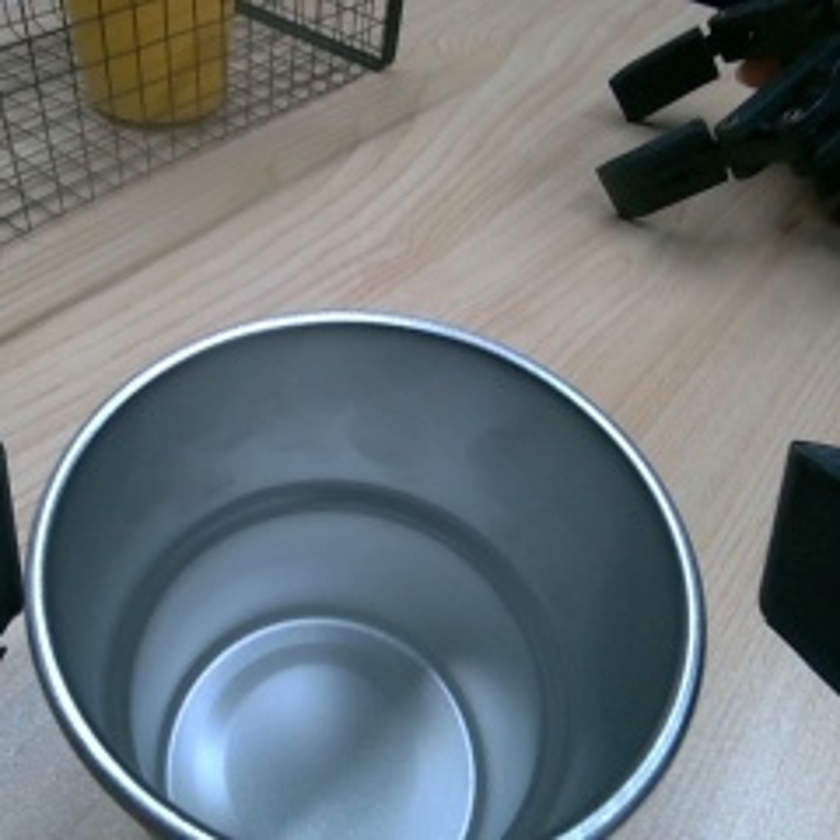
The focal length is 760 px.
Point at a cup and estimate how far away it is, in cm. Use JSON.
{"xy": [358, 575], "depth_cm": 15.9}
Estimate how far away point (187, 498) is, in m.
0.127
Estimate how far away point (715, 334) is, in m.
0.251
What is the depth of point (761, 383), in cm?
23.7
